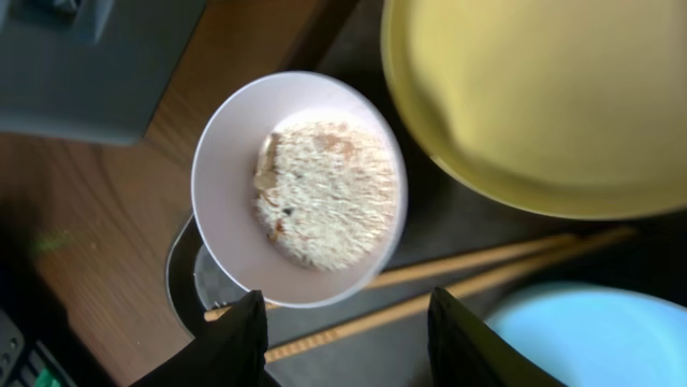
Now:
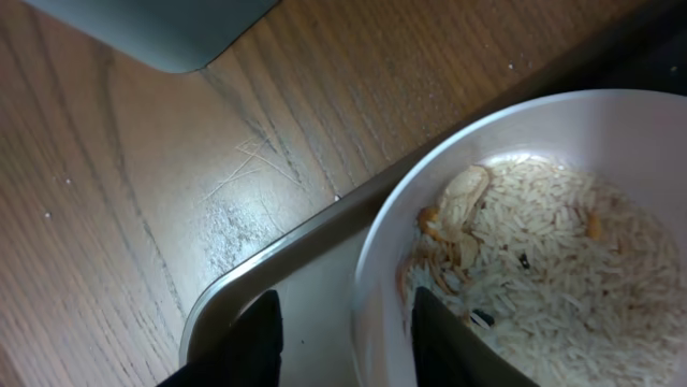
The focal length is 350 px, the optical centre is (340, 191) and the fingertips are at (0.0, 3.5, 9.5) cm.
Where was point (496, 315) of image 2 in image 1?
[292, 208]
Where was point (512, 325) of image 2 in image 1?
[300, 210]
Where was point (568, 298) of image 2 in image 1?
[321, 185]
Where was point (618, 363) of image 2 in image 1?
[359, 212]
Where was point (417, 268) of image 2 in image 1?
[257, 199]
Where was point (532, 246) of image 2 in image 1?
[299, 165]
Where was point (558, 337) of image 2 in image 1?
[322, 207]
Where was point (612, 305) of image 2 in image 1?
[344, 181]
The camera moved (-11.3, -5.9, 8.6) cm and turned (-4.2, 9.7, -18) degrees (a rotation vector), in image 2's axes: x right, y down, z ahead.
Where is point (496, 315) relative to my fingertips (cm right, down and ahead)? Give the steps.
In image 1: (292, 208)
Lens distortion: small
With the camera's turn undone = (292, 208) rotated by (4.2, -9.7, 18) degrees = (232, 157)
Disparity in x = 232 - 496 = -264 px
Pixels from centre = 232 - 340 = -108 px
Depth = (focal length * move right - pixels from centre * move ahead) / disparity = (350 * (-11.3) - (-108) * 8.6) / (-264) = (-3955 - (-928.8)) / (-264) = -3026.2 / (-264) = 11.5 cm
Right of the camera = (x - centre x) * depth / focal length = (496 - 340) * 11.5 / 350 = 5.1 cm
Down from the camera = (y - centre y) * depth / focal length = (315 - 191) * 11.5 / 350 = 4.1 cm
Offset = (right, down, depth) - fingertips = (5.1, 4.1, 11.5) - (0.0, 3.5, 9.5) = (5.1, 0.6, 2.0) cm
Would closing now pinch that exact spot? no
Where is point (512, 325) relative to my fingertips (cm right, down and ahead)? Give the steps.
In image 1: (300, 210)
Lens distortion: small
With the camera's turn undone = (300, 210) rotated by (4.2, -9.7, 18) degrees = (239, 162)
Disparity in x = 239 - 512 = -273 px
Pixels from centre = 239 - 340 = -101 px
Depth = (focal length * move right - pixels from centre * move ahead) / disparity = (350 * (-11.3) - (-101) * 8.6) / (-273) = (-3955 - (-868.6)) / (-273) = -3086.4 / (-273) = 11.3 cm
Right of the camera = (x - centre x) * depth / focal length = (512 - 340) * 11.3 / 350 = 5.6 cm
Down from the camera = (y - centre y) * depth / focal length = (325 - 191) * 11.3 / 350 = 4.3 cm
Offset = (right, down, depth) - fingertips = (5.6, 4.3, 11.3) - (0.0, 3.5, 9.5) = (5.6, 0.8, 1.8) cm
Would closing now pinch that exact spot? no
